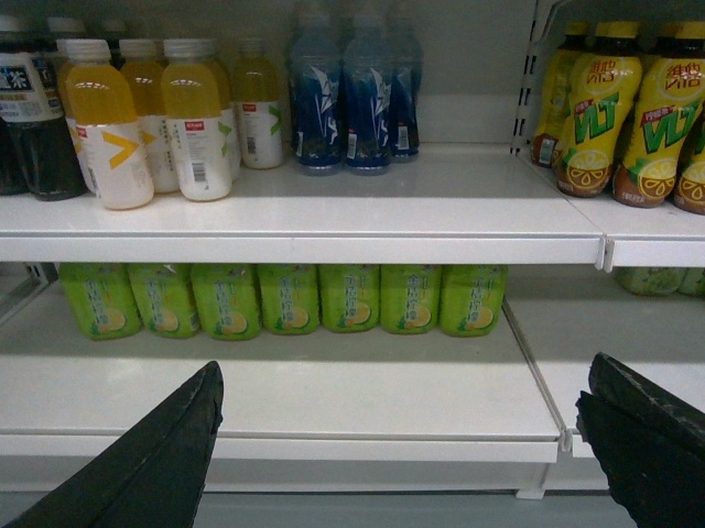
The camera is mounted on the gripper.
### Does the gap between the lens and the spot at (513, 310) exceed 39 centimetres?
yes

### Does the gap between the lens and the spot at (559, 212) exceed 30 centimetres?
yes

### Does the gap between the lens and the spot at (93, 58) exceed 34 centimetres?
yes

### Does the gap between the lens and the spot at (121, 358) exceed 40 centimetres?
yes

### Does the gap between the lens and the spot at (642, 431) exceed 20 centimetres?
no

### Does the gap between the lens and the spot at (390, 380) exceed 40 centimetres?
yes

